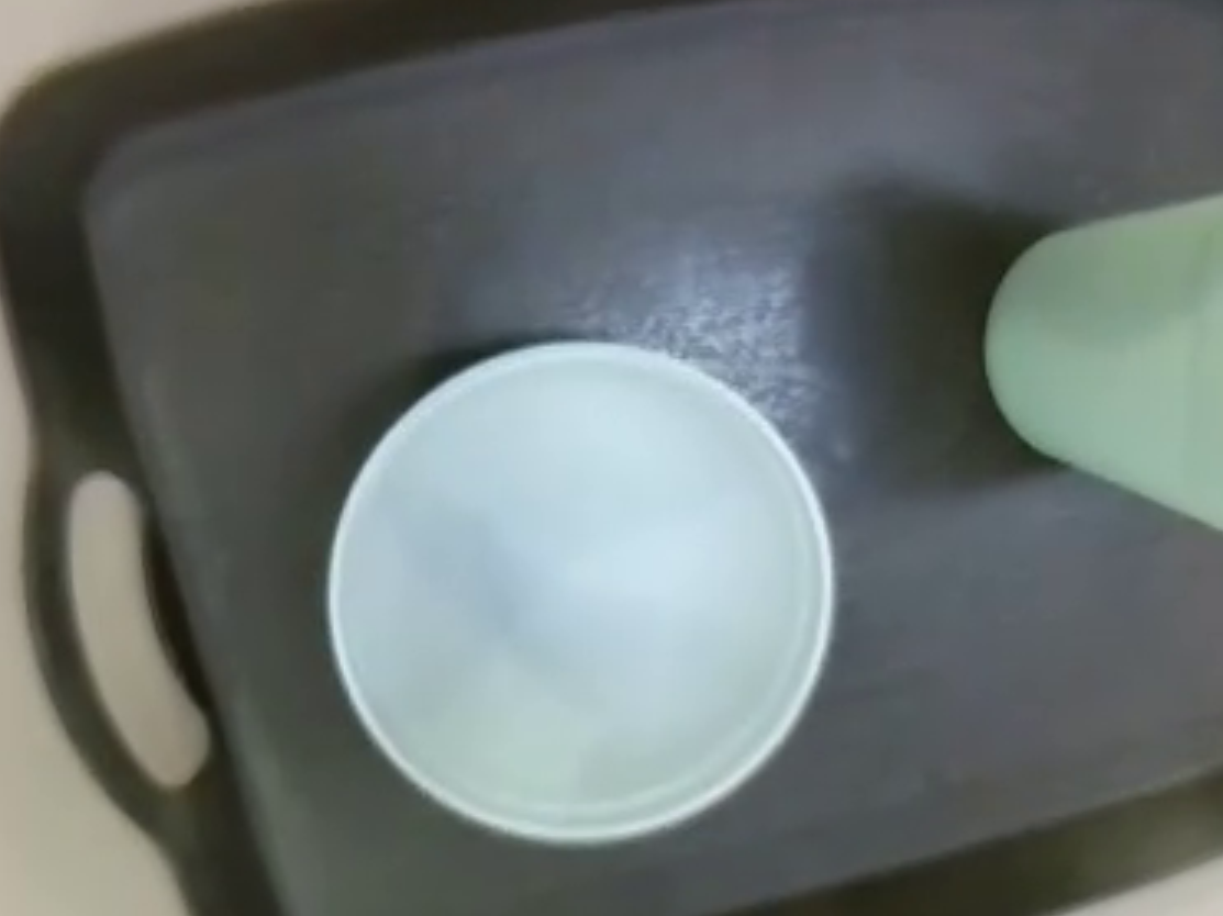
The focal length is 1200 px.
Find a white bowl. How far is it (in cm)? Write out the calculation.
Pixel: (578, 591)
Edge pixels: (328, 594), (832, 594)
Size in the image = 832 - 328 = 504 px
Physical size ≈ 12.5 cm
Depth = focal length · physical size / size in the image = 1200 · 12.5 / 504 = 29.8 cm
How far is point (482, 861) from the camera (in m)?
0.333
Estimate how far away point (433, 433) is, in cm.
28.5
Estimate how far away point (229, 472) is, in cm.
29.7
